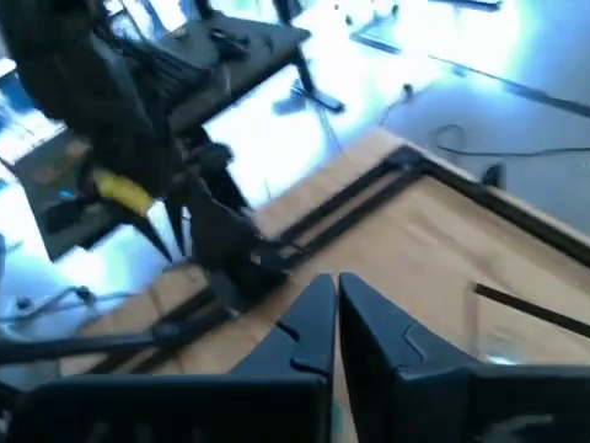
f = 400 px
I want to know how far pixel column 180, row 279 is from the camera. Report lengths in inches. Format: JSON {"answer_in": 29.2}
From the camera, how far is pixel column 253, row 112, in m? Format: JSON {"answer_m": 2.722}
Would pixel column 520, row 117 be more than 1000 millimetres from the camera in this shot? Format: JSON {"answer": true}
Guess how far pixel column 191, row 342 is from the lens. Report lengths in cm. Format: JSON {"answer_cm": 64.3}
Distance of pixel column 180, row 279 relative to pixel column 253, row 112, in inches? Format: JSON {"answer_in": 85.0}
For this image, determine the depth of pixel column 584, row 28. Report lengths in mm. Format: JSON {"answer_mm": 2282}
